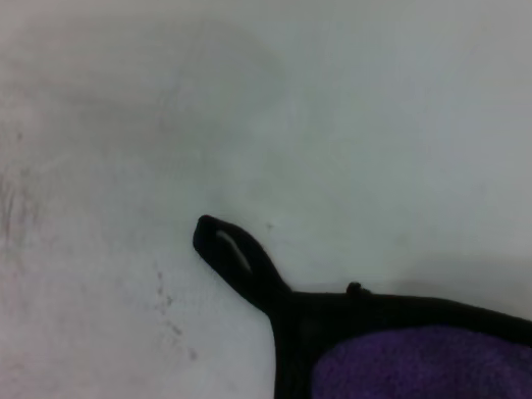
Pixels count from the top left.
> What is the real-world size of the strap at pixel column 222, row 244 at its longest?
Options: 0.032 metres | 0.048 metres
0.048 metres
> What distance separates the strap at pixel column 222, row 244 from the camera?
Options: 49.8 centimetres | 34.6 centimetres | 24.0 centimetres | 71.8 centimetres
24.0 centimetres
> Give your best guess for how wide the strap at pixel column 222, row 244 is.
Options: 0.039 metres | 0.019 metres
0.019 metres
